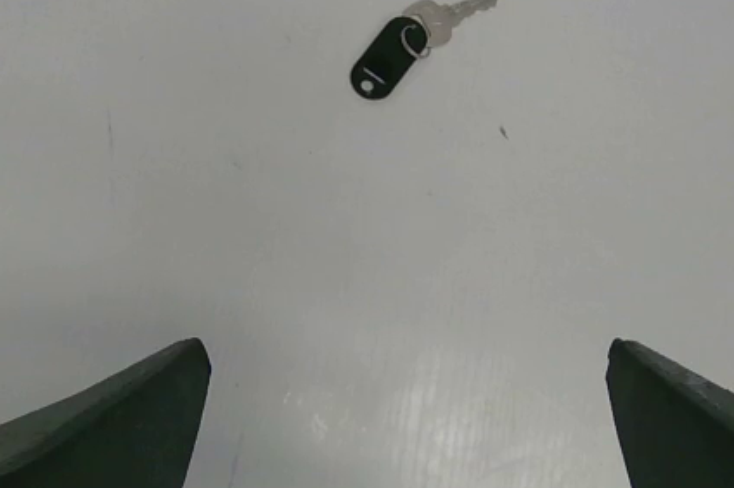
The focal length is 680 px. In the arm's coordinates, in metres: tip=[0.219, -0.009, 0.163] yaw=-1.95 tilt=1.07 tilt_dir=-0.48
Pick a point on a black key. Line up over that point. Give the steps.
Black key: pixel (386, 61)
Going straight down, the gripper lands at: (342, 374)
Gap right in the image ≈ 0.018 m
Gap up in the image ≈ 0.149 m
Image right, in the arm's axes = (cos(yaw), sin(yaw)) = (cos(-1.95), sin(-1.95)) = (-0.370, -0.929)
Image up, in the arm's axes = (-sin(yaw), cos(yaw)) = (0.929, -0.370)
Move = gap right × image right + gap up × image up = 0.018 × (-0.370, -0.929) + 0.149 × (0.929, -0.370) = (0.132, -0.072) m
Target = tip + move = (0.219, -0.009) + (0.132, -0.072) = (0.351, -0.081) m
Length of the move = √(0.132² + (-0.072)²) = 0.150 m
Lined up before moving (within 0.02 m)? 0.150 ≥ 0.02, so no
